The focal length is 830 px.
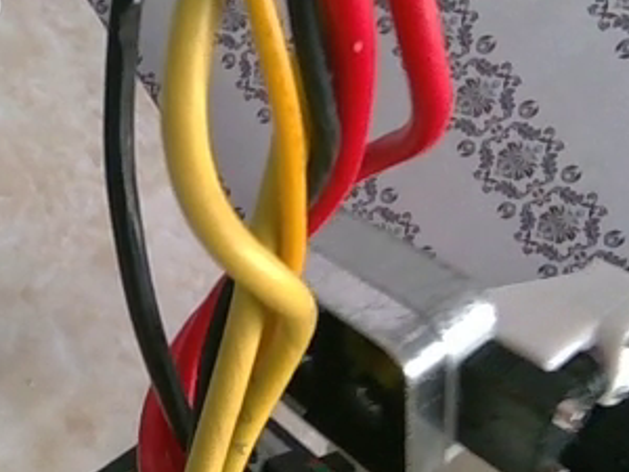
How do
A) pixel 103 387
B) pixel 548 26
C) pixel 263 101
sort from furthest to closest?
pixel 263 101 > pixel 548 26 > pixel 103 387

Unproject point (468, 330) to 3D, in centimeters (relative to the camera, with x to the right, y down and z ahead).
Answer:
(2.5, 1.6, 14.2)

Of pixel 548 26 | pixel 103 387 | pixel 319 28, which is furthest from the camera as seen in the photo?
pixel 548 26

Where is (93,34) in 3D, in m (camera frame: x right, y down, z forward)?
(-0.184, -0.167, 0.670)

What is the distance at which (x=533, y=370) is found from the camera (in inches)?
5.66

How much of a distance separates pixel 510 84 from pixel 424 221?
13.0 centimetres

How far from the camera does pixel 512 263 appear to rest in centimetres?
70.5

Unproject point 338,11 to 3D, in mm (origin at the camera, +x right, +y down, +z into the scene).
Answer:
(2, -17, 65)

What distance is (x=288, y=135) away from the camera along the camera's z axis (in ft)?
0.228

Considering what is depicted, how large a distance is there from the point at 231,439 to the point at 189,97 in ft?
0.108

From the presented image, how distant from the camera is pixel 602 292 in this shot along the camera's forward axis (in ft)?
0.507

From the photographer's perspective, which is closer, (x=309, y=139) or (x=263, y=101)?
(x=309, y=139)

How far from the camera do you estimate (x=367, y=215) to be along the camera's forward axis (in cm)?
73.7

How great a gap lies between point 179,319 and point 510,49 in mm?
326

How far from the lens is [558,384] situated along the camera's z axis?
14.4cm

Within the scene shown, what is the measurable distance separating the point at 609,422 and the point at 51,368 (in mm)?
336

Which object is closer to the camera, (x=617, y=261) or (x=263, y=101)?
(x=617, y=261)

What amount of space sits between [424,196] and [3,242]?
36.6cm

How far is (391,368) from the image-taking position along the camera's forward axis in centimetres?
14.0

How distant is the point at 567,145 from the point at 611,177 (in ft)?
0.129

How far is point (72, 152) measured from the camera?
573mm

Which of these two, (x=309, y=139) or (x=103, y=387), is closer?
(x=309, y=139)

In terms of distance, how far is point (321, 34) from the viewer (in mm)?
67
